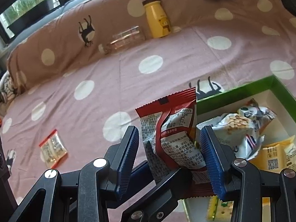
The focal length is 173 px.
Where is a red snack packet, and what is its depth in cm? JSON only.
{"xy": [173, 132], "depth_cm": 11.2}
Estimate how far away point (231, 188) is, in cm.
6.5
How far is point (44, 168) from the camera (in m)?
0.297
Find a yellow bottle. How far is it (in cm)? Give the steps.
Location: (157, 17)
Endpoints: (146, 20), (166, 14)
Span in pixels = √((166 − 146)² + (20 − 14)²) = 21 px
True span ≈ 6.8 cm
Depth = focal length × true span / span in pixels = 173 × 6.8 / 21 = 56.0 cm
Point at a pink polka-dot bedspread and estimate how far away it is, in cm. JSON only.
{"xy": [170, 56], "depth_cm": 46.0}
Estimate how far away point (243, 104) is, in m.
0.277
